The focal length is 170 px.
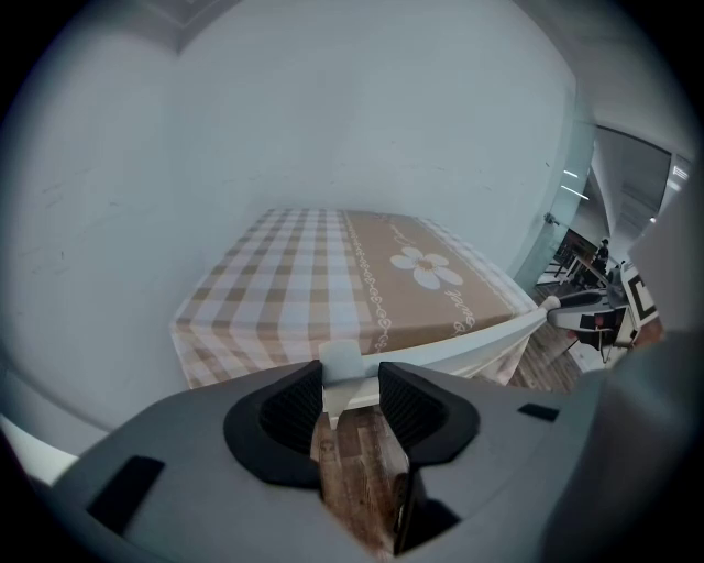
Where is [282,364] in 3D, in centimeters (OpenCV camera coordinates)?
(-12.5, 15.0, 26.5)

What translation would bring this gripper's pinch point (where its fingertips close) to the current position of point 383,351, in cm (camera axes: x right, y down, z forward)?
(4.4, 6.7, 15.5)

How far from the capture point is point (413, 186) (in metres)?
0.727

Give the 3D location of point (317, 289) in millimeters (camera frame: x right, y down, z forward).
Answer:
(-59, 16, 278)

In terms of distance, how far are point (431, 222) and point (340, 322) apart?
2.273 ft

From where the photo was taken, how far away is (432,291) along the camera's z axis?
1.012ft

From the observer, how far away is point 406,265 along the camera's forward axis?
1.227 ft

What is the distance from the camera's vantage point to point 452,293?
312 millimetres

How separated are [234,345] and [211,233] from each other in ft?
2.552

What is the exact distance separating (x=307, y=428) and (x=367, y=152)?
83.8 cm

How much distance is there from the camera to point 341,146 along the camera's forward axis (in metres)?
0.585

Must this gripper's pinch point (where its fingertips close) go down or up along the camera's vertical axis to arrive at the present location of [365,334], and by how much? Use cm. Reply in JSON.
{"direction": "down", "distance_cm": 2.4}

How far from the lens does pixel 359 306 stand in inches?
10.19

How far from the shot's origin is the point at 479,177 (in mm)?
727

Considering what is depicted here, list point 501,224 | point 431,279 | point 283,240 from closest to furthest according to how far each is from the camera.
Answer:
point 431,279 < point 283,240 < point 501,224

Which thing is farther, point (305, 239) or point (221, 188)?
point (221, 188)

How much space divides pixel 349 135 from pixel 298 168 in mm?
253

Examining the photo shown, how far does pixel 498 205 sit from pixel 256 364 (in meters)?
1.457

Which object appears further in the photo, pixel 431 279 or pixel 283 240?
pixel 283 240

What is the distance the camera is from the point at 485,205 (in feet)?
2.746

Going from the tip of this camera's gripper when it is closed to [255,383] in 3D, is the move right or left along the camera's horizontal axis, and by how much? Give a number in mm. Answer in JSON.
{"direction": "left", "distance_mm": 54}

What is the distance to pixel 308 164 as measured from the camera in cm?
60.7

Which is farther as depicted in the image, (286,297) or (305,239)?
(305,239)

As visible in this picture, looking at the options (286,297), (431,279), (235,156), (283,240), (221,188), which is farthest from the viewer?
(221,188)

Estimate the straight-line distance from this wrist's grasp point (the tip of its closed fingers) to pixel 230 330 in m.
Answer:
0.200

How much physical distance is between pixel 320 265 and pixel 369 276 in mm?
100

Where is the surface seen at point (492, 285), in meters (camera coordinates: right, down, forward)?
(0.358, 0.014, 0.354)
